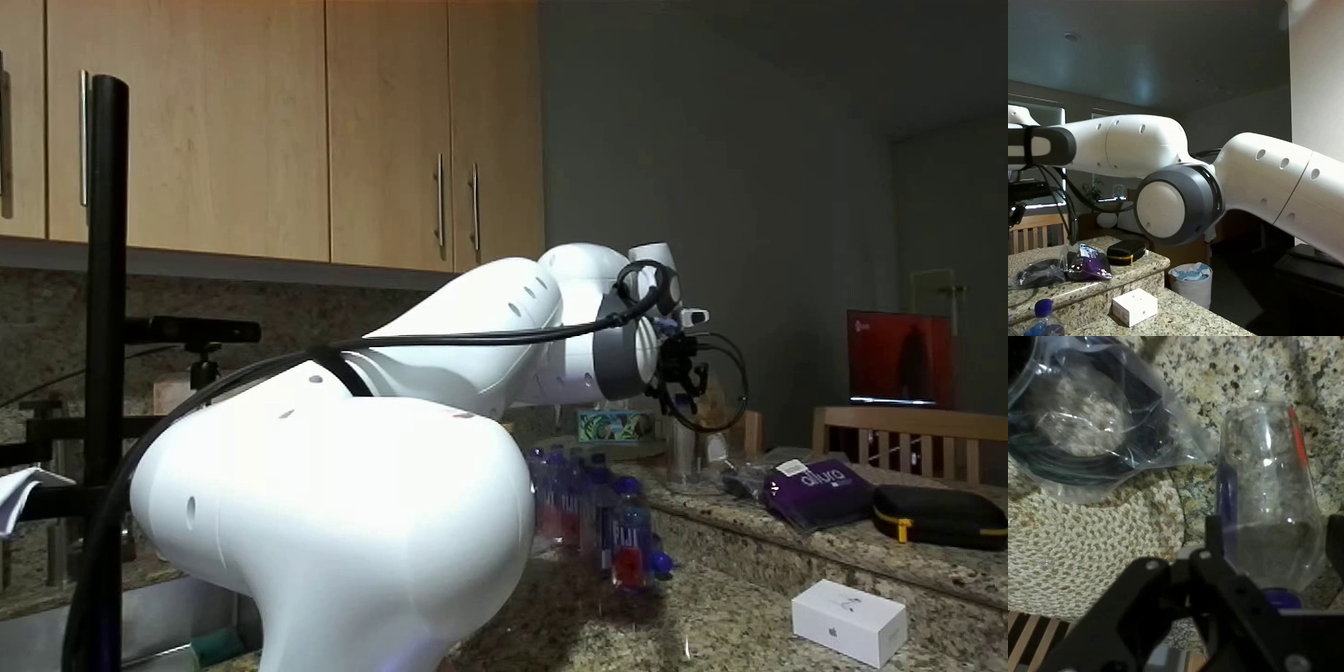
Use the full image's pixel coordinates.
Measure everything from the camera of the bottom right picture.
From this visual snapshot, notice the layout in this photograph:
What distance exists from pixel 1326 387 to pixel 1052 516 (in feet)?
0.984

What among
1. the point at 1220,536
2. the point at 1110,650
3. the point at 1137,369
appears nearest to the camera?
the point at 1110,650

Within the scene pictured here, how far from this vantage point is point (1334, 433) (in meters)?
0.276

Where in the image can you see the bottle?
[1270, 485]

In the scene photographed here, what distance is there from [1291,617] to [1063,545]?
14.31 inches

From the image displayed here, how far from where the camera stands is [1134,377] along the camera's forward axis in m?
0.244

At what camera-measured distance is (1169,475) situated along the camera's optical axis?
33.2 cm

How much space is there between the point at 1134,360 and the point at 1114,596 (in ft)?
0.607

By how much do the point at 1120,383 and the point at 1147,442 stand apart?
0.048m

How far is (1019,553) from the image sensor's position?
0.439 m

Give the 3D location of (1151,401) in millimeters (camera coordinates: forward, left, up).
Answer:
(256, 17, 76)

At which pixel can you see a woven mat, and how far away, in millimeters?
(1102, 531), 396 millimeters

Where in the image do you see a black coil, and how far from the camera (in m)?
[1078, 420], 0.292 m

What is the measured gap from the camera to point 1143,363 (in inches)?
9.60

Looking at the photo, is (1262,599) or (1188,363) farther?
(1188,363)

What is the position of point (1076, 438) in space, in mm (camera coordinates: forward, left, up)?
(298, 82, 54)

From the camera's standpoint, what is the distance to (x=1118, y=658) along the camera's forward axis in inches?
3.24

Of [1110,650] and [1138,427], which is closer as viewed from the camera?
[1110,650]

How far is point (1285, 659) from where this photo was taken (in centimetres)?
6.8

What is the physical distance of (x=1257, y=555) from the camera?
16.7 cm
